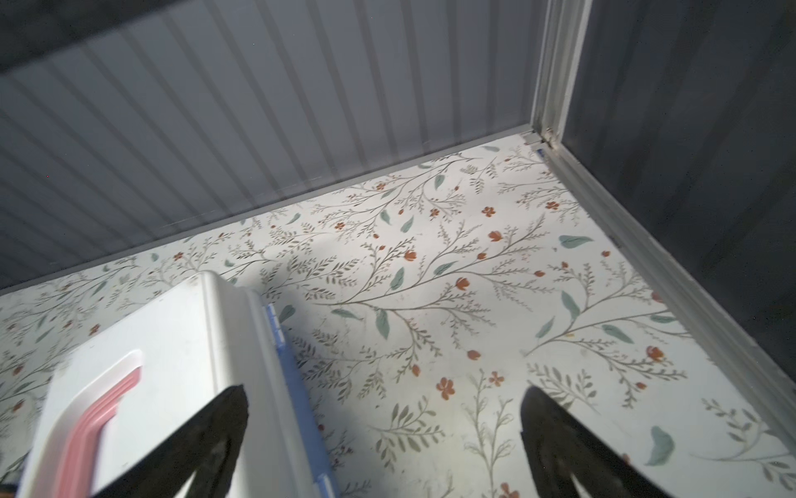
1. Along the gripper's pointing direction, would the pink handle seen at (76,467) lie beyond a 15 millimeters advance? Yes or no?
yes
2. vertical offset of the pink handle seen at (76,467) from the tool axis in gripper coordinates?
down 10.6 centimeters
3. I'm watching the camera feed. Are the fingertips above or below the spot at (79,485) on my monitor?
above
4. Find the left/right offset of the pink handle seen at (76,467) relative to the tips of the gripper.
left 18.8 centimeters
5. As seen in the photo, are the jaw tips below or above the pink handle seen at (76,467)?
above
